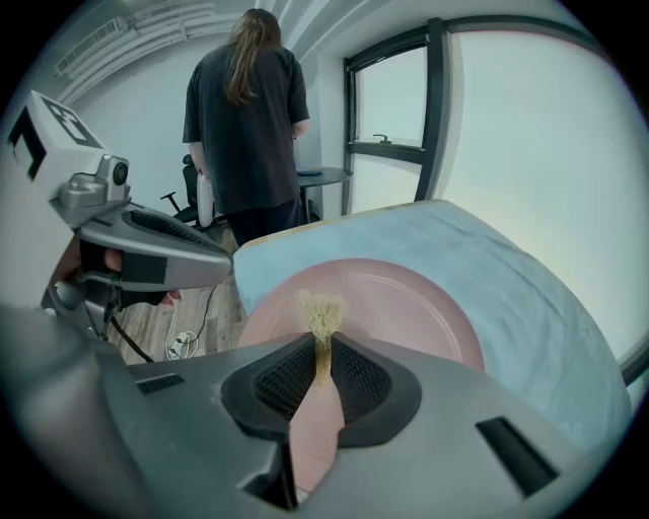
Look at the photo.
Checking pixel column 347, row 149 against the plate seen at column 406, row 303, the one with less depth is the plate seen at column 406, row 303.
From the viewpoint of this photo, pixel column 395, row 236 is 32 cm away.
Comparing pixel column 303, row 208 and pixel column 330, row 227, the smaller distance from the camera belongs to pixel column 330, row 227.
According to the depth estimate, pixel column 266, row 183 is 50 cm from the camera.
